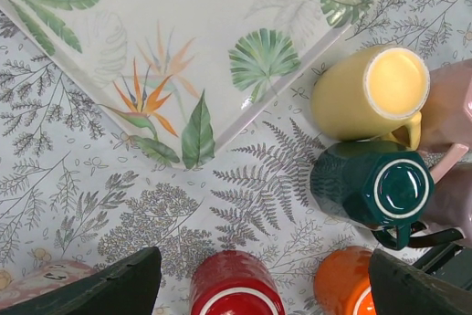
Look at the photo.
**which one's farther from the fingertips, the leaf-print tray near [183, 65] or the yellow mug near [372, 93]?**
leaf-print tray

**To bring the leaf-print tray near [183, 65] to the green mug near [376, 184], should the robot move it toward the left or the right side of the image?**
right

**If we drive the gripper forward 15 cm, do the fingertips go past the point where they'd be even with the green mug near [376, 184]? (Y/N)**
Y

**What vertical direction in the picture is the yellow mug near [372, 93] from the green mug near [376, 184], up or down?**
up

